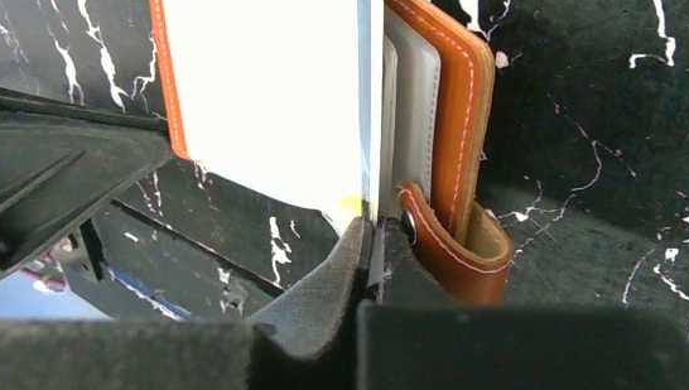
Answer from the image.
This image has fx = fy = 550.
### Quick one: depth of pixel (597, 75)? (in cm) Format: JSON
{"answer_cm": 13.4}

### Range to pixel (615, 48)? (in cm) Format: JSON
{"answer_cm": 12.8}

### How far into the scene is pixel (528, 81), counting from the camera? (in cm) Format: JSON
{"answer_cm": 14.6}

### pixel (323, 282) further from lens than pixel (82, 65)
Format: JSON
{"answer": false}

